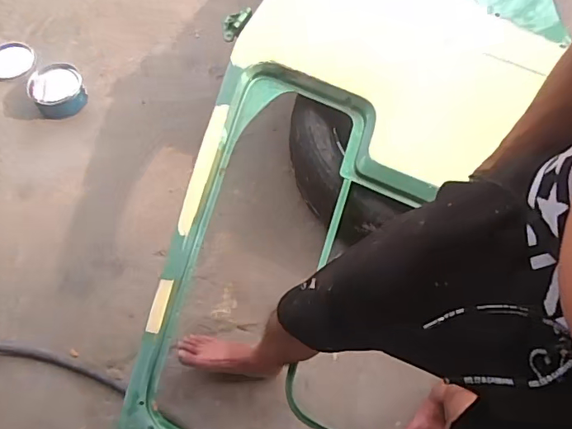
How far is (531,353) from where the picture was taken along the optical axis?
0.397 meters

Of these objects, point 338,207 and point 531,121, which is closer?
point 531,121

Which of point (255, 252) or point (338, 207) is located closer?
point (338, 207)

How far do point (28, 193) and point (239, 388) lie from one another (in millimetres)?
795

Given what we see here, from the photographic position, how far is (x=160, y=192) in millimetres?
1340

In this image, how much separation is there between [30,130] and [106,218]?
1.213 feet

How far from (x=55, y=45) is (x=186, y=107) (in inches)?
18.32

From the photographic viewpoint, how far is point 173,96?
148.9cm

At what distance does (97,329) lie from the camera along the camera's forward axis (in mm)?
1192

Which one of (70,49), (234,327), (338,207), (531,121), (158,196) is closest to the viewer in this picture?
(531,121)

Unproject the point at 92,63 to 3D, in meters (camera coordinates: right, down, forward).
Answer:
(-0.608, -0.474, 1.525)

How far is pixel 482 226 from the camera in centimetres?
44.4

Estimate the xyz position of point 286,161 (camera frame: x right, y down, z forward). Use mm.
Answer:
(-1, -154, 1418)

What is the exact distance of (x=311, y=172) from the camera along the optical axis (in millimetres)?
1206

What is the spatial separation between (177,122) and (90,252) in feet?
1.504

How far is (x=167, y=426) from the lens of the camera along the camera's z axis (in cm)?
91.8

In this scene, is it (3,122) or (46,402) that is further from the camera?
(3,122)

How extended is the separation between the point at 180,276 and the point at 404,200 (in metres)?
0.511

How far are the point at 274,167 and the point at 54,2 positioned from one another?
96.0cm

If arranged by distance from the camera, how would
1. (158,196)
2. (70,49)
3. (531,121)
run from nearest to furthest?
(531,121) < (158,196) < (70,49)

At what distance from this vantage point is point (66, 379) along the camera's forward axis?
113.5 centimetres

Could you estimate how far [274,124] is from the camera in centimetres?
143.3

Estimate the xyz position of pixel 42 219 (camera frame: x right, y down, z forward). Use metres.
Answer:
(-0.656, 0.012, 1.302)
